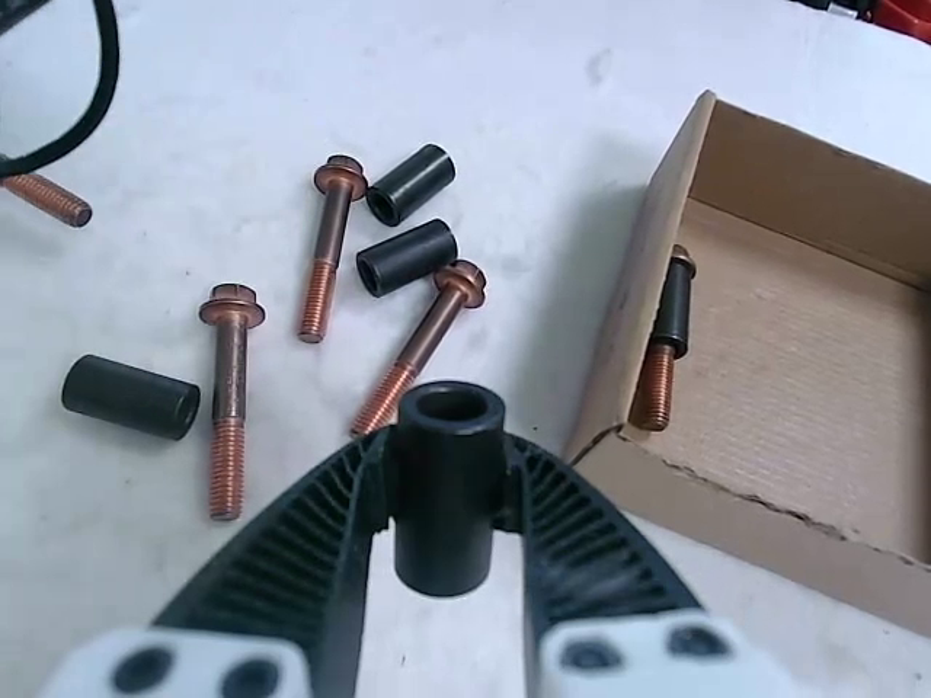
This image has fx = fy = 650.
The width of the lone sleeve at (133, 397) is 1.8 cm.
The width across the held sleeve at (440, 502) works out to 2.1 cm.
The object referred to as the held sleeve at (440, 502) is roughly 4.3 cm long.
